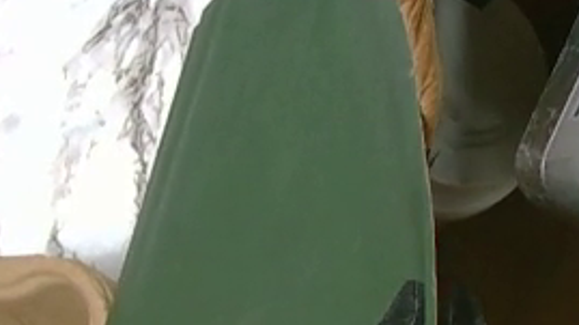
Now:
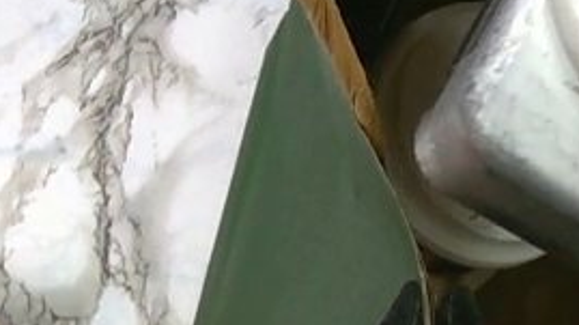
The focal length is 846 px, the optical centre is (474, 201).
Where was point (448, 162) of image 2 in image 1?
moved
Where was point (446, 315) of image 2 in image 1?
on the gripper
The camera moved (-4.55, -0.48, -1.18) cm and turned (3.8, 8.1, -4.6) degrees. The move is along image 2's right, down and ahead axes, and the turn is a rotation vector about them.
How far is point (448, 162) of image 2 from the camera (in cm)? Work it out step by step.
Match in image 1: it moved, so can't triangulate
Depth by eye ≈ 10.2 cm
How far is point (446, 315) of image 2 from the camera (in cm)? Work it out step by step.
Match in image 1: it moves with the camera, so can't triangulate
Depth by eye ≈ 12.6 cm
